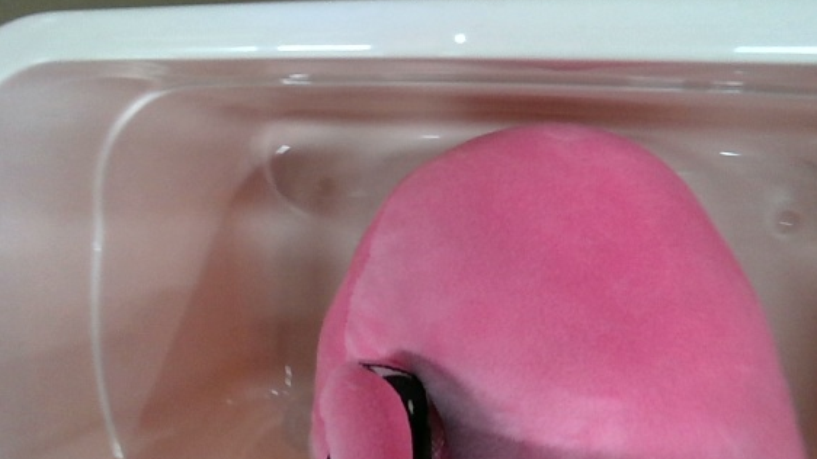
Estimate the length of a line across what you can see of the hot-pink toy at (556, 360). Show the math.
Real span ≈ 13.1 cm
Endpoints: (319, 360), (777, 360)
Apparent span = 777 - 319 = 458 px
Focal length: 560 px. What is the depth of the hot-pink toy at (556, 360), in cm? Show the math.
Depth = focal length * real span / apparent span = 560 * 13.1 / 458 = 16.0 cm
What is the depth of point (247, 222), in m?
0.280
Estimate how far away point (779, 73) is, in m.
0.102
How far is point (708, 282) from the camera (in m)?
0.157
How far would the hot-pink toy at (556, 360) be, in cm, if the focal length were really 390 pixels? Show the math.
Depth = focal length * real span / apparent span = 390 * 13.1 / 458 = 11.2 cm
